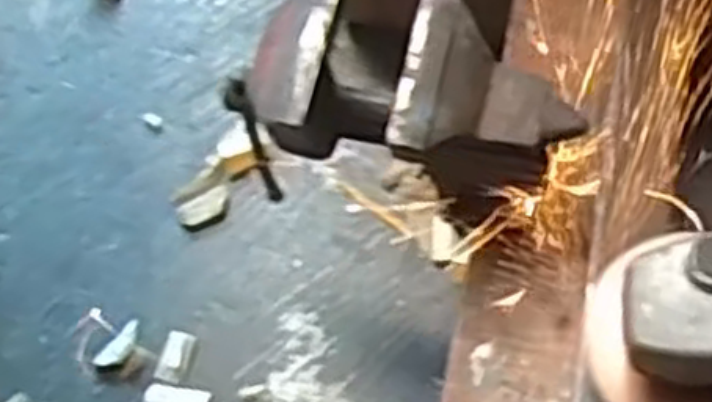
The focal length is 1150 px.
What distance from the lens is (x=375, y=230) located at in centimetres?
58.9

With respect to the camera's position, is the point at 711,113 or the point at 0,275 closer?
the point at 711,113

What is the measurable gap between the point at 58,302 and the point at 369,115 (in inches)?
8.84

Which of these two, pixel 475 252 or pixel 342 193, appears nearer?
pixel 475 252

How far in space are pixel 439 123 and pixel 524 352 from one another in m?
0.103

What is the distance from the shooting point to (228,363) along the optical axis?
57.2cm

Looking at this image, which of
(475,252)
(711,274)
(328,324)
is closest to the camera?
(711,274)

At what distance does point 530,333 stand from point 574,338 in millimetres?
17

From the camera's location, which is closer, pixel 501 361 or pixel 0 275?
pixel 501 361

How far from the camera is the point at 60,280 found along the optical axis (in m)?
0.598

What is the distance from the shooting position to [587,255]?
0.450 m

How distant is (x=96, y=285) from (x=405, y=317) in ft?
0.512

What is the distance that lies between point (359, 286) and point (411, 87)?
0.195 m

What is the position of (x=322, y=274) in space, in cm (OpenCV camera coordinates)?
(-1.7, 3.7, 58.5)

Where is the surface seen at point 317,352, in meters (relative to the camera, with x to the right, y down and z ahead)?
(-0.018, 0.075, 0.569)

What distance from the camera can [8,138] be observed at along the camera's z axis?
62.7 cm

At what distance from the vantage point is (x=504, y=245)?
454 millimetres

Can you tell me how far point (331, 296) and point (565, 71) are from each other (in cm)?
17.5

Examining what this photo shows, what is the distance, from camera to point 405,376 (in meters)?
0.561

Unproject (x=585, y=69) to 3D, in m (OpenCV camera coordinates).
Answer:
(0.097, -0.056, 0.479)

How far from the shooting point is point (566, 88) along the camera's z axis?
48.1cm

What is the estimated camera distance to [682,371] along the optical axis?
1.253ft

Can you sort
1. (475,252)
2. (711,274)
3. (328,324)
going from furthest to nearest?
(328,324) → (475,252) → (711,274)
